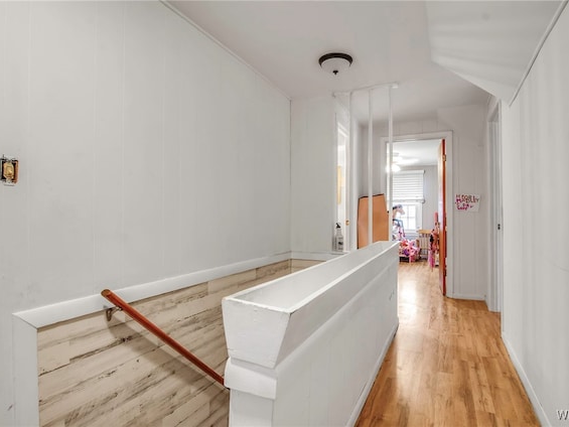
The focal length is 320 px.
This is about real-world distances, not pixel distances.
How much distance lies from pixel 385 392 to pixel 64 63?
2499 mm

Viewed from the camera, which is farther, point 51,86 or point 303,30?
point 303,30

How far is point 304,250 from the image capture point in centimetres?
342

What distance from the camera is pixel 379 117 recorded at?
423cm

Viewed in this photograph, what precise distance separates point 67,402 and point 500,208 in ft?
12.1

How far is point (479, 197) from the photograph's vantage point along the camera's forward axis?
401 centimetres

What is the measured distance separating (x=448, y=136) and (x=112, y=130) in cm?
399

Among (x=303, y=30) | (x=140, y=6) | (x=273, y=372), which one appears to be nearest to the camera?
(x=273, y=372)

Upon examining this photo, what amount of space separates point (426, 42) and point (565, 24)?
1164mm

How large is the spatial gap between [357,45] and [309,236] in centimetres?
183

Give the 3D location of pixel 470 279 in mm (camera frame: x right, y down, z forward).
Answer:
(2421, 856, 4091)

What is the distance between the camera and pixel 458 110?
391cm

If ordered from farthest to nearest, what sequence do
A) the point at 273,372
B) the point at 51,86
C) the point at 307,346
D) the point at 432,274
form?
1. the point at 432,274
2. the point at 51,86
3. the point at 307,346
4. the point at 273,372

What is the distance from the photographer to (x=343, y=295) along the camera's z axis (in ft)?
4.66

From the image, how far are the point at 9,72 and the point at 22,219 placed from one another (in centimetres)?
55

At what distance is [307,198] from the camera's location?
3.43 meters

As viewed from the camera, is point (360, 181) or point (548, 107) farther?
point (360, 181)

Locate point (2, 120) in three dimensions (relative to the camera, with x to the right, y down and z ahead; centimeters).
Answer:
(-104, -34, 121)

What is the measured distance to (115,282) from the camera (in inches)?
63.1

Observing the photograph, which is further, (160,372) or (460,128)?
(460,128)

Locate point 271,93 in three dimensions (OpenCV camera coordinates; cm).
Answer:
(-12, -116, 309)

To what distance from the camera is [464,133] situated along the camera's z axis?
4.01m

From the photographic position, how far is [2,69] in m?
1.22
